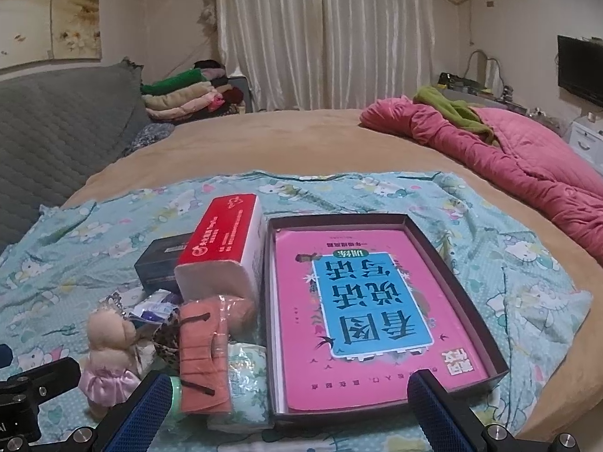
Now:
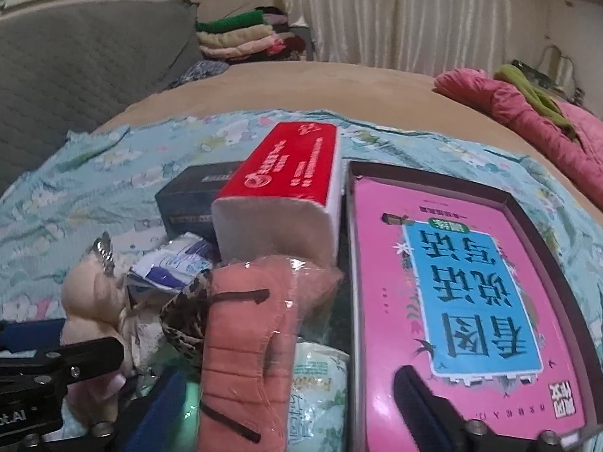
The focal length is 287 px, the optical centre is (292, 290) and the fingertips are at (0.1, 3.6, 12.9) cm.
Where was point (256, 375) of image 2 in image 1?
[208, 357]
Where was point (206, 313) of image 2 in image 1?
[178, 333]
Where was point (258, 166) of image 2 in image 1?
[200, 240]
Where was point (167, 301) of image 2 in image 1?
[155, 329]
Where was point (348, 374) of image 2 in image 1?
[266, 359]
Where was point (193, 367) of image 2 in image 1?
[174, 369]
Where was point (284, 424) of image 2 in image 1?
[226, 382]
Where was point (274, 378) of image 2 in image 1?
[217, 358]
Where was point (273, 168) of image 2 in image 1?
[209, 240]
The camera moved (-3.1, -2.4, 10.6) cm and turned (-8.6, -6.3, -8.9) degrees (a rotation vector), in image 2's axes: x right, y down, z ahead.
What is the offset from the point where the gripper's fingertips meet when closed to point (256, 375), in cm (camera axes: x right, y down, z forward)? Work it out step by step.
Same point in image 1: (208, 357)
Lens distortion: small
Corrected for the turn = (208, 357) rotated by (8.6, 6.3, 8.9) degrees = (237, 301)
Shift in y = 301 - 375 = -74 px
Pixels from centre = 301 - 290 = 11 px
Depth = (focal length * move down - pixels from centre * move ahead) / shift = (287 * (-2.4) - 11 * 10.6) / (-74) = (-688.8 - 116.6) / (-74) = -805.4 / (-74) = 10.9 cm
Right of the camera ≈ -1.4 cm
Down from the camera ≈ 3.4 cm
Offset = (right, down, depth) - fingertips = (-1.4, 3.4, 10.9) - (0.1, 3.6, 12.9) = (-1.5, -0.2, -2.0) cm
Between the fingers? yes
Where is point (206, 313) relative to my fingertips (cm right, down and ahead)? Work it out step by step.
Same point in image 1: (178, 333)
Lens distortion: small
Corrected for the turn = (178, 333) rotated by (8.6, 6.3, 8.9) degrees = (212, 274)
Shift in y = 274 - 313 = -39 px
Pixels from centre = 274 - 290 = -16 px
Depth = (focal length * move down - pixels from centre * move ahead) / shift = (287 * (-2.4) - (-16) * 10.6) / (-39) = (-688.8 - (-169.6)) / (-39) = -519.2 / (-39) = 13.3 cm
Right of the camera = (x - centre x) * depth / focal length = (206 - 292) * 13.3 / 287 = -4.0 cm
Down from the camera = (y - centre y) * depth / focal length = (313 - 290) * 13.3 / 287 = 1.1 cm
Offset = (right, down, depth) - fingertips = (-4.0, 1.1, 13.3) - (0.1, 3.6, 12.9) = (-4.1, -2.5, 0.4) cm
Between the fingers? no
